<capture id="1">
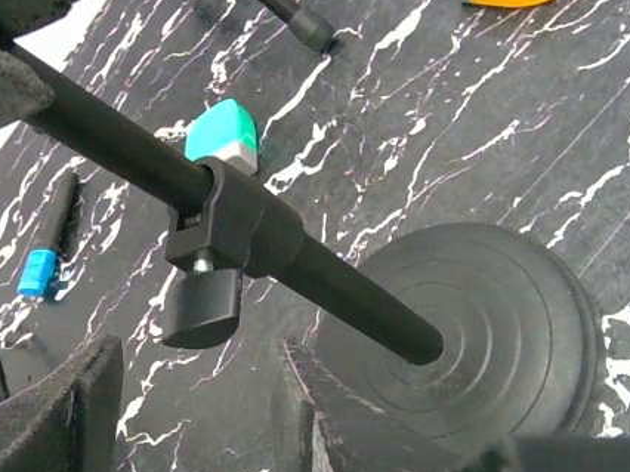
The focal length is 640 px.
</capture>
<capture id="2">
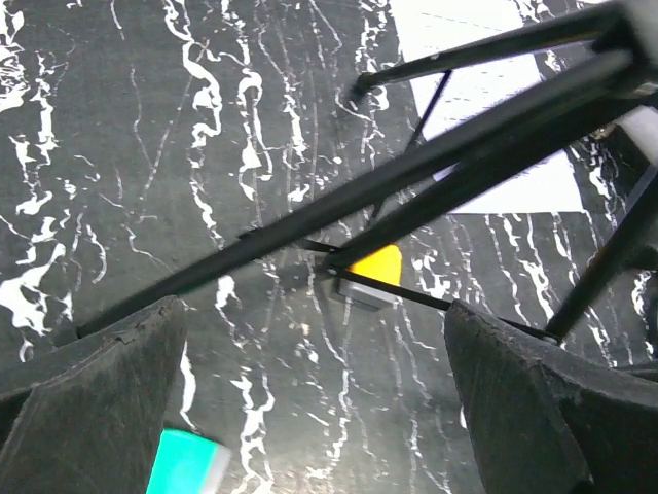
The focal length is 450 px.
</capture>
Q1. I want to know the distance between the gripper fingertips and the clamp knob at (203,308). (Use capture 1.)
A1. Around 11 mm to the clamp knob at (203,308).

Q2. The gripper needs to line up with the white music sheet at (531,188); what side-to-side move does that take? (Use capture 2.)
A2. For the white music sheet at (531,188): 236 mm to the right.

